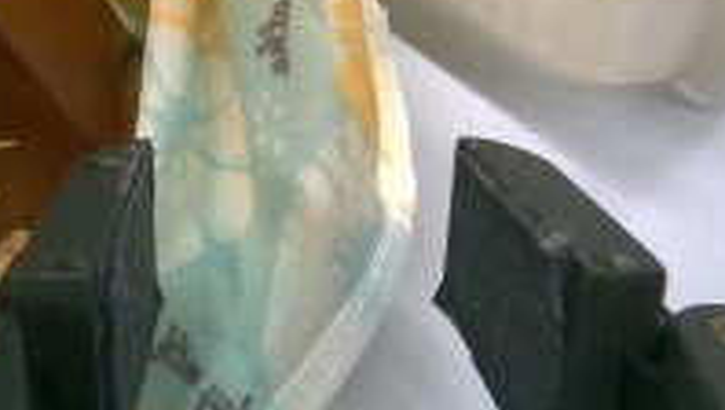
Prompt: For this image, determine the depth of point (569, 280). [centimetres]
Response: Approximately 7.6 centimetres.

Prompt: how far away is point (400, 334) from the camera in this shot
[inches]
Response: Approximately 6.0 inches.

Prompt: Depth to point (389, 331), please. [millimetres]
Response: Approximately 154 millimetres.

